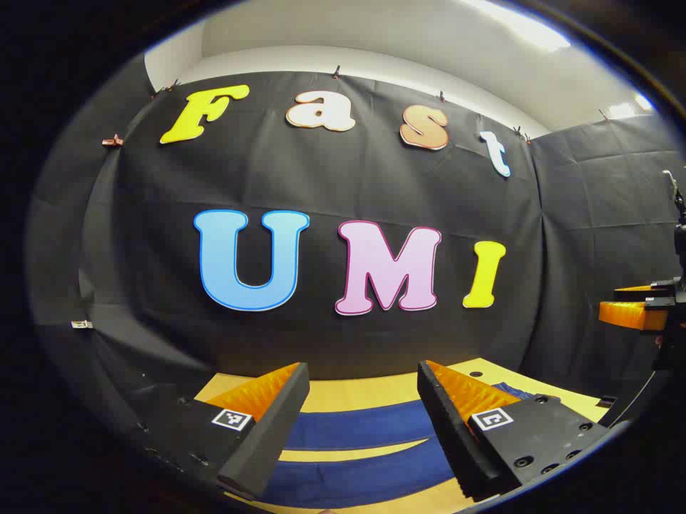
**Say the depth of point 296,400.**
about 4.3 inches

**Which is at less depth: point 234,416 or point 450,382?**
point 234,416

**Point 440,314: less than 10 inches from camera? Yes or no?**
no

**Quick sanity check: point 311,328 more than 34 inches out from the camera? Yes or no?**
no

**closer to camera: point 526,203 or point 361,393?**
point 361,393

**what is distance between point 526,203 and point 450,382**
about 40.2 inches

